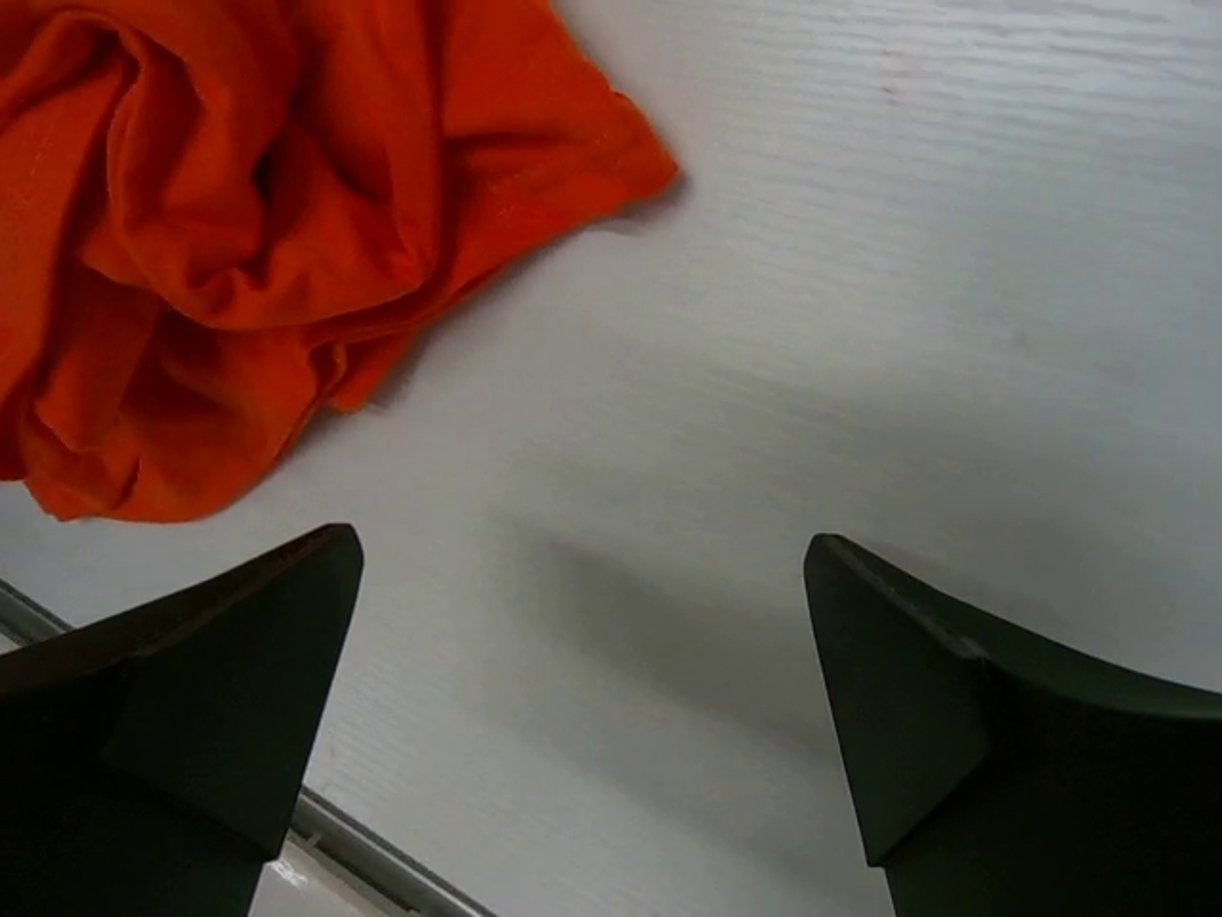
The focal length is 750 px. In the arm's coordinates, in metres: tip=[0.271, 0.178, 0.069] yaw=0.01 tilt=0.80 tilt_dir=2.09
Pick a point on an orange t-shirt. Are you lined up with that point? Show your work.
Orange t-shirt: pixel (252, 190)
Spot straight below the gripper: (674, 499)
Gap right in the image ≈ -0.093 m
Gap up in the image ≈ 0.076 m
Image right, in the arm's axes = (cos(yaw), sin(yaw)) = (cos(0.01), sin(0.01)) = (1.000, 0.010)
Image up, in the arm's axes = (-sin(yaw), cos(yaw)) = (-0.010, 1.000)
Move = gap right × image right + gap up × image up = -0.093 × (1.000, 0.010) + 0.076 × (-0.010, 1.000) = (-0.094, 0.075) m
New position = tip + move = (0.271, 0.178) + (-0.094, 0.075) = (0.177, 0.253) m
Distance to move = √((-0.094)² + 0.075²) = 0.120 m
Lined up (within 0.02 m)? 0.120 ≥ 0.02, so no
